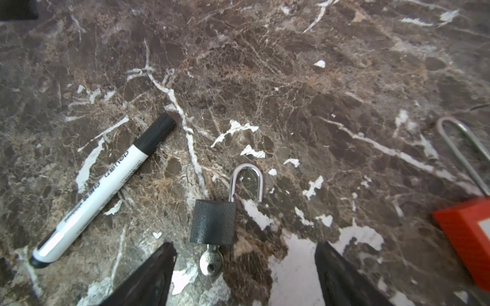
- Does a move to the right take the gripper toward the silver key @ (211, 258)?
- Nope
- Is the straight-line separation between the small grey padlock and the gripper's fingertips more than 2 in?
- Nope
